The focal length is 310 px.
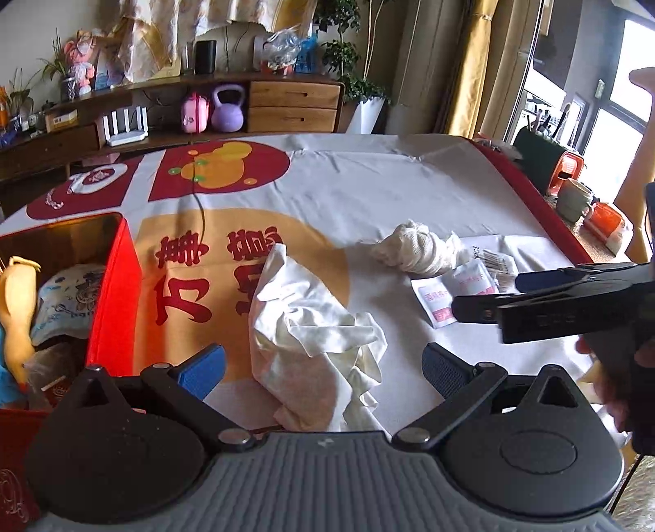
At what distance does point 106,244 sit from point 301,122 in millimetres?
1541

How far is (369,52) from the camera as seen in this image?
146.4 centimetres

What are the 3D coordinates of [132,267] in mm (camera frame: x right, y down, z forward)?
(-162, -5, 223)

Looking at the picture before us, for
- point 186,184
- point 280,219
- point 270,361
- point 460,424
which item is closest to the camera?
point 460,424

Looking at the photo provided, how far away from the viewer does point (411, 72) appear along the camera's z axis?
149.9cm

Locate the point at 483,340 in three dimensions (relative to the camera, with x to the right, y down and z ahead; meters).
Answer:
(0.144, 0.061, 0.247)

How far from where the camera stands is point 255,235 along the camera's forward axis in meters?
0.316

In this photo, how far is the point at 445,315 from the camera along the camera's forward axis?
0.843ft

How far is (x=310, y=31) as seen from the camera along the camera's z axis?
129.7 centimetres

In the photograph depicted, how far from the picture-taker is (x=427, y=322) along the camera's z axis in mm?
251

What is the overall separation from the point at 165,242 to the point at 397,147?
516mm

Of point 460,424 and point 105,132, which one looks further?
point 105,132

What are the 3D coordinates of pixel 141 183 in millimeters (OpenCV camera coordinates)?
(-263, -128, 371)

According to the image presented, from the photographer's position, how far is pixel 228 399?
0.593ft

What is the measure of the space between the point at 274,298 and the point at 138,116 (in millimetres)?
1717

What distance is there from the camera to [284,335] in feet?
0.674

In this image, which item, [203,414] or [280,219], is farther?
[280,219]

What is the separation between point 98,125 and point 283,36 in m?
1.095

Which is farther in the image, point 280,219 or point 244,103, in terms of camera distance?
point 244,103

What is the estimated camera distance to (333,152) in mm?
523

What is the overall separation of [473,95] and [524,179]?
4.321ft

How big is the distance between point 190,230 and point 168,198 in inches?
3.47

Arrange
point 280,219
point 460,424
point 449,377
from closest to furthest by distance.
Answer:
point 460,424 → point 449,377 → point 280,219
